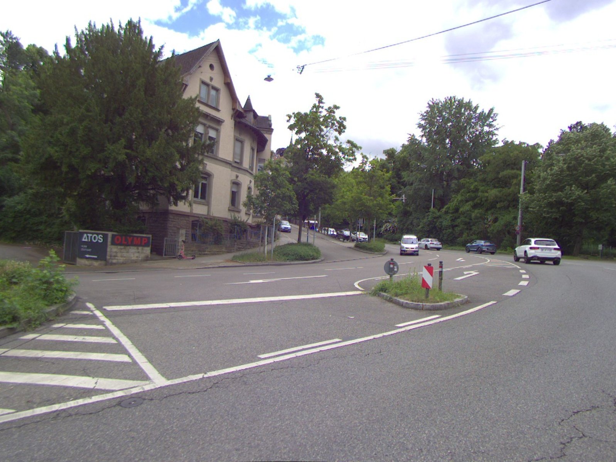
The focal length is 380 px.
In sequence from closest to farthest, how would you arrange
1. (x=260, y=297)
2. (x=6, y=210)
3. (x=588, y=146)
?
(x=260, y=297)
(x=6, y=210)
(x=588, y=146)

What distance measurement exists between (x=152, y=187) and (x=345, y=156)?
47.8 feet

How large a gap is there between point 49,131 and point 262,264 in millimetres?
12707

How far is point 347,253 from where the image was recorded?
3010 centimetres

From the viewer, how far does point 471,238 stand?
5453cm

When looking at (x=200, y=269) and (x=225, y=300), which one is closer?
(x=225, y=300)

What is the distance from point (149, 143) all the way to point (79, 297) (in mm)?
16831

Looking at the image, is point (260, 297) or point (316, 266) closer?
point (260, 297)

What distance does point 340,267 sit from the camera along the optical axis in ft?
59.2

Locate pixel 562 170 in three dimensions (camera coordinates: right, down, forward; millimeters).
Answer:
(26382, -6000, 41067)

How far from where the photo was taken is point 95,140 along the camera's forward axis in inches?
744

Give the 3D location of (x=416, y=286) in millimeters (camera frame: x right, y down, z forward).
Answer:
(2671, 1316, 9522)

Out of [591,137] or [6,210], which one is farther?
[591,137]

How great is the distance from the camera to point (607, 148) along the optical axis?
135 feet

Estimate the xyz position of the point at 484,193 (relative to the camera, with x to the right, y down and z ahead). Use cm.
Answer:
(2544, -514, 5646)

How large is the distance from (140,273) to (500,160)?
5548cm

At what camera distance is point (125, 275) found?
14.2 metres

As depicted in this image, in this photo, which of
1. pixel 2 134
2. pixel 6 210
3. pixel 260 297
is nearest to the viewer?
pixel 260 297

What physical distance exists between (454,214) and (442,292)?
55091 millimetres

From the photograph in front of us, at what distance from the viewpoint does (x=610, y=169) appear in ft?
146

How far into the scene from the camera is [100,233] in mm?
21689

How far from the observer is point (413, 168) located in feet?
246

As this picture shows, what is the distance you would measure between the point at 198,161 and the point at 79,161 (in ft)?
21.0
